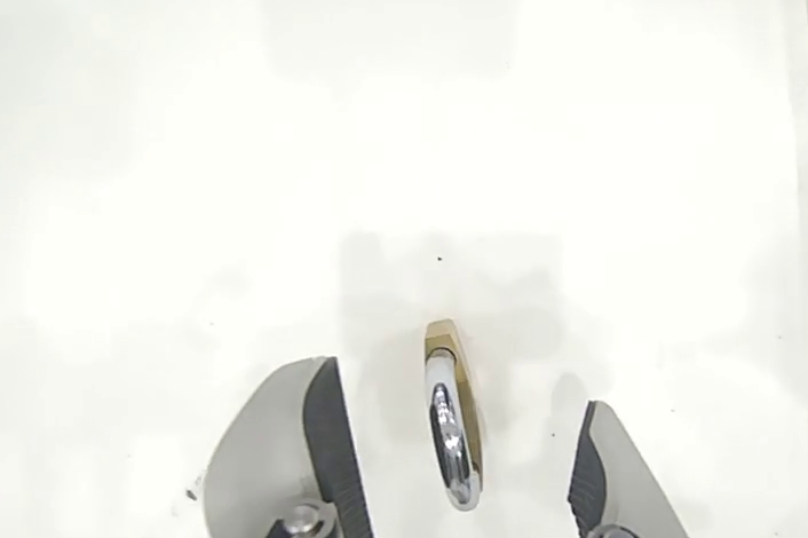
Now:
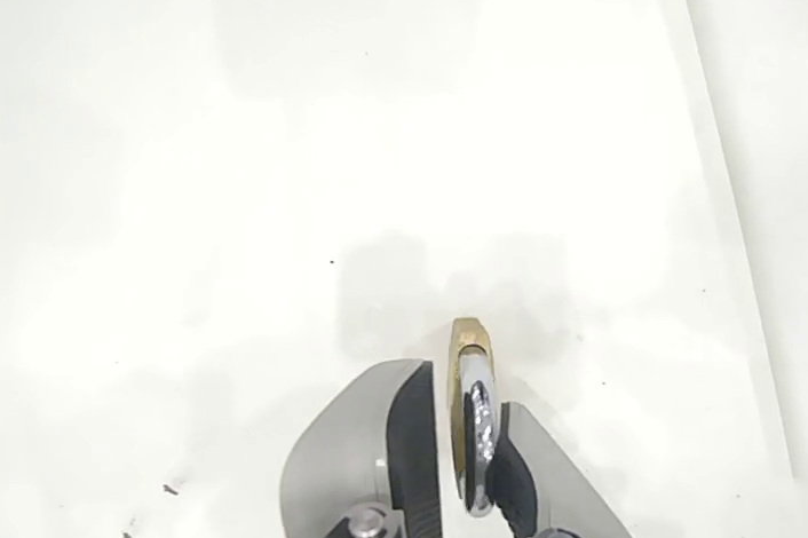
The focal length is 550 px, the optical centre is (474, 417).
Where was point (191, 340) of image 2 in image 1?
[275, 306]
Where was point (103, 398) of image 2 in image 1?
[174, 351]
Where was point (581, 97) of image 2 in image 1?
[700, 131]
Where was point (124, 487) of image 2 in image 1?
[178, 442]
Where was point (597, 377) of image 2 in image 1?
[665, 401]
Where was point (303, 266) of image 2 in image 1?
[402, 250]
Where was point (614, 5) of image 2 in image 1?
[746, 47]
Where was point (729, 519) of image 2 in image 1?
out of view
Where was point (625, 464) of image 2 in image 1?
[675, 488]
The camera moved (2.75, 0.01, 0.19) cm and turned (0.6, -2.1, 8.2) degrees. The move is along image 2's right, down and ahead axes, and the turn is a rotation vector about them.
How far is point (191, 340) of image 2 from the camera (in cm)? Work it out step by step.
In image 1: (275, 306)
Lens distortion: small
Without the rotation = (275, 306) rotated by (-0.6, 2.1, -8.2) degrees = (285, 341)
Shift in x = 285 - 191 = 94 px
Pixels from centre = 285 - 474 = -189 px
Depth = (focal length × move right - pixels from centre × move ahead) / shift = (550 × 2.75 - (-189) × 0.19) / 94 = (1512.5 - (-35.91)) / 94 = 1548.41 / 94 = 16.5 cm
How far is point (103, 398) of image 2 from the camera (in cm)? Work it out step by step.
In image 1: (174, 351)
Lens distortion: too large to triangulate
Depth ≈ 16.5 cm
